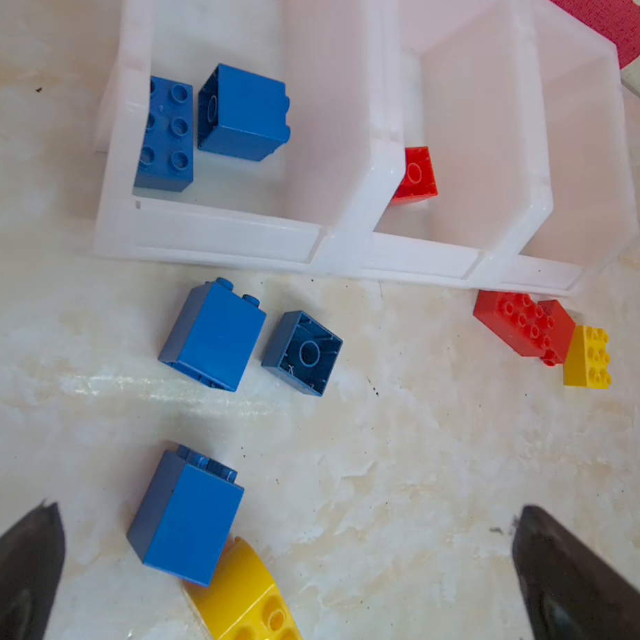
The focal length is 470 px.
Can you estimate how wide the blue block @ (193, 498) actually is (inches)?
I'd put it at 1.6 inches.
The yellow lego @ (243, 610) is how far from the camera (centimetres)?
Depth: 19.4 centimetres.
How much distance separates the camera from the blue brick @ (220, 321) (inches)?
8.4 inches, roughly.
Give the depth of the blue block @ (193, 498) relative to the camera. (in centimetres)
19.6 centimetres, roughly.
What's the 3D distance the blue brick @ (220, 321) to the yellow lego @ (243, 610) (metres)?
~0.113 metres
